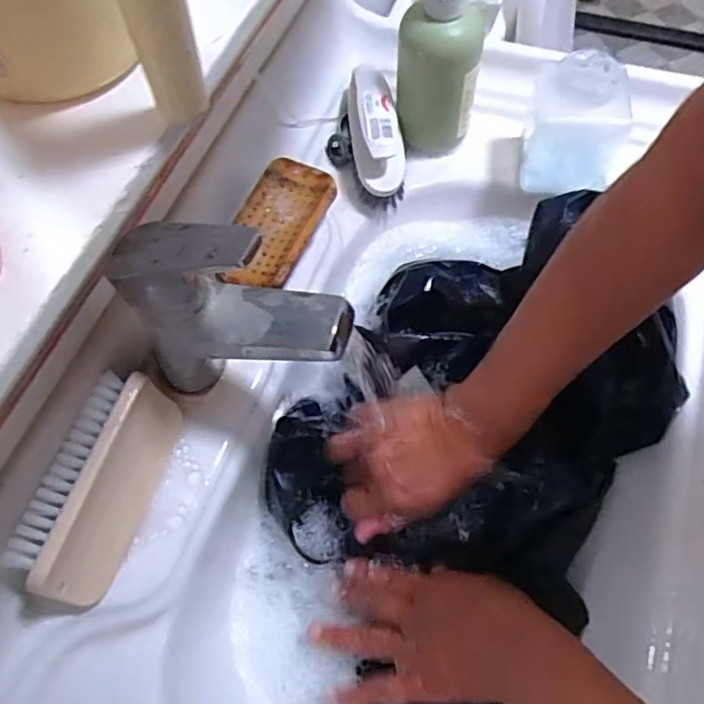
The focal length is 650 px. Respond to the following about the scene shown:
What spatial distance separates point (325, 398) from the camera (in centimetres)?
55.3

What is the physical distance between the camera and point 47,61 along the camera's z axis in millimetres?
215

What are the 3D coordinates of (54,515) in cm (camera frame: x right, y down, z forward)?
(-17.5, 9.6, 38.4)

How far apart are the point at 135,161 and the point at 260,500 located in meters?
0.358

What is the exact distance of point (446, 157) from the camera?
608 millimetres

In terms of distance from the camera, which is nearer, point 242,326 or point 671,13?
point 242,326

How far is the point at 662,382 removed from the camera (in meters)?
0.504

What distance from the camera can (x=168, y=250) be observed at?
1.118ft

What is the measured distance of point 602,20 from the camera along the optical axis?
1.962m

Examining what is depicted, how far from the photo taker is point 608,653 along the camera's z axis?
17.16 inches

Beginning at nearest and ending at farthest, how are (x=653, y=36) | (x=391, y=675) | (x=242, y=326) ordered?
(x=242, y=326), (x=391, y=675), (x=653, y=36)

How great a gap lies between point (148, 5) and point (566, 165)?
0.459m

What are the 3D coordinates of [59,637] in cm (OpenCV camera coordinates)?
(-18.2, 17.7, 40.8)

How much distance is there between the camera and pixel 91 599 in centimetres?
40.3

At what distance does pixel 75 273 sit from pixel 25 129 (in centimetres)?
6.6

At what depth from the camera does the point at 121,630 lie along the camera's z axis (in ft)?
1.381

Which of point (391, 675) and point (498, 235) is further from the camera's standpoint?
point (498, 235)

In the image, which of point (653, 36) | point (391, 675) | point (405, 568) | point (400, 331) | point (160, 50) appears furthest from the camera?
point (653, 36)

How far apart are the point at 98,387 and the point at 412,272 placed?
0.884 ft

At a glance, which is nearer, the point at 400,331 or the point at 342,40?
the point at 400,331

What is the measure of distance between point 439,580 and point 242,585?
0.155 metres

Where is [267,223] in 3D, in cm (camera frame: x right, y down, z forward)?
(-6.7, -10.3, 51.6)

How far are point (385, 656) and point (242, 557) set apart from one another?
0.456ft
